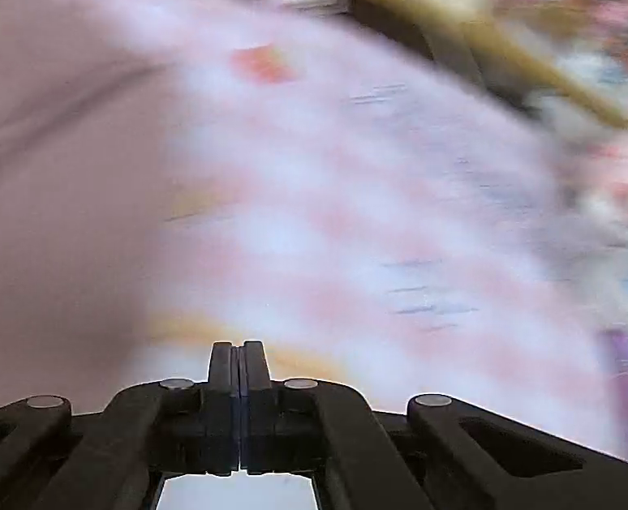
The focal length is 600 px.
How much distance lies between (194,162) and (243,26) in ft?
0.510

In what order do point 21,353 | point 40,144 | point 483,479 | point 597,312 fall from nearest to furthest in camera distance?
point 483,479 → point 21,353 → point 40,144 → point 597,312

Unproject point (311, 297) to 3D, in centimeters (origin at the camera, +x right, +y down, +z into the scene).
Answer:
(-0.1, 2.0, 28.4)

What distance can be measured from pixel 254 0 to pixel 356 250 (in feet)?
0.759

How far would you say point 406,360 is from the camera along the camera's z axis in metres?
0.287

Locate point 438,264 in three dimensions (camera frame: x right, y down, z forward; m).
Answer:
(0.071, 0.006, 0.341)

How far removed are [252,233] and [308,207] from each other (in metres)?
0.042

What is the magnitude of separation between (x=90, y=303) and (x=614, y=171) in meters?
0.407

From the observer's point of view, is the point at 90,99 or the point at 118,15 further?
the point at 118,15

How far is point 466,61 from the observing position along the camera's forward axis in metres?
0.500

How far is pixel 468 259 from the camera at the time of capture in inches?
14.03

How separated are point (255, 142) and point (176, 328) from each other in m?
0.133

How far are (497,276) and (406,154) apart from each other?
3.96 inches

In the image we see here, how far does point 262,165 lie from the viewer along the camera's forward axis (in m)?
0.325

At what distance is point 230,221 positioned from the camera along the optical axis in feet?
0.950

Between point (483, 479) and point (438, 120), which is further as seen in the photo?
point (438, 120)

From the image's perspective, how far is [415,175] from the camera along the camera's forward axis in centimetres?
38.3

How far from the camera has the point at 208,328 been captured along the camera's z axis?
248mm

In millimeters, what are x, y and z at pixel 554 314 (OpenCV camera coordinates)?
(154, 39, 365)

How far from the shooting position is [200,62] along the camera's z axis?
357 millimetres

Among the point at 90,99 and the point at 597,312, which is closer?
the point at 90,99

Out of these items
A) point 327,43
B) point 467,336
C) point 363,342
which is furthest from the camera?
point 327,43

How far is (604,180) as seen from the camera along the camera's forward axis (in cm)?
44.4
